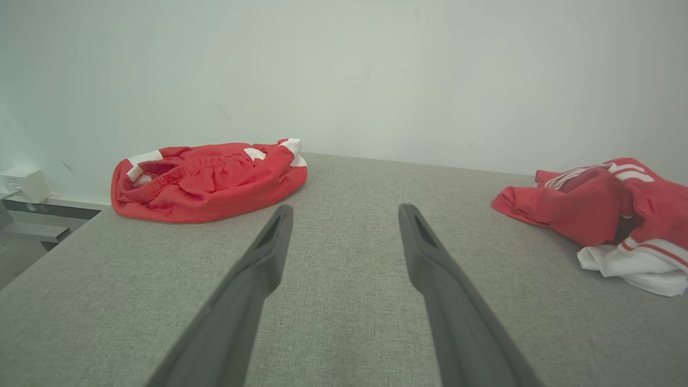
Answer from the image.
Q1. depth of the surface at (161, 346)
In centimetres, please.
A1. ~17.6 cm

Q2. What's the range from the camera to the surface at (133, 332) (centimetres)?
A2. ~18.2 cm

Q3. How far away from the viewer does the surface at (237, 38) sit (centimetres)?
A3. ~54.7 cm

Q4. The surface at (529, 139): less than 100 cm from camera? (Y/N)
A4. Y

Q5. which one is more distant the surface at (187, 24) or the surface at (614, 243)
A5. the surface at (187, 24)

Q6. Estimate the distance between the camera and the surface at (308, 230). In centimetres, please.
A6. ~27.9 cm

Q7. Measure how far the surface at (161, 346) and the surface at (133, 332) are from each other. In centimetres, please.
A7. ~2.7 cm

